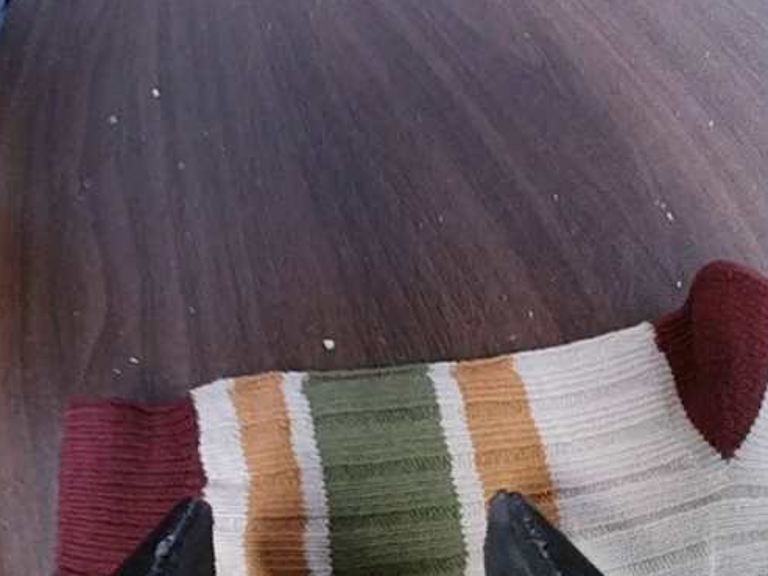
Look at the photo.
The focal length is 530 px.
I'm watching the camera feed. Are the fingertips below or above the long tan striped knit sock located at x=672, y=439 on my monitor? below
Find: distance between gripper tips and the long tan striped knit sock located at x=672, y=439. 80 millimetres
